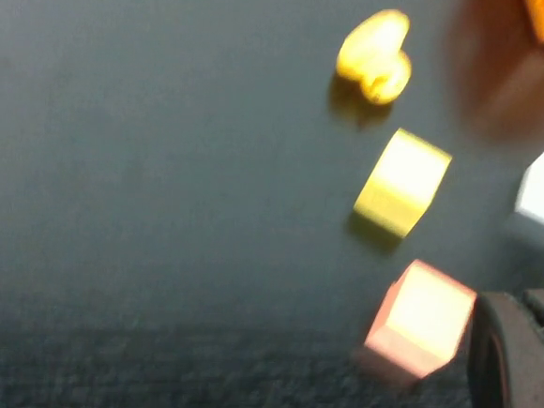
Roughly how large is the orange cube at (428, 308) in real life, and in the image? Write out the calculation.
Physical size ≈ 5.9 cm
Opposite edges: (398, 368), (445, 275)
Size in pixels = √((445 − 398)² + (368 − 275)²) = 104 px
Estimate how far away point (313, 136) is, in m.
0.37
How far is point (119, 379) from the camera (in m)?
0.28
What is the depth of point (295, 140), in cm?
36.7
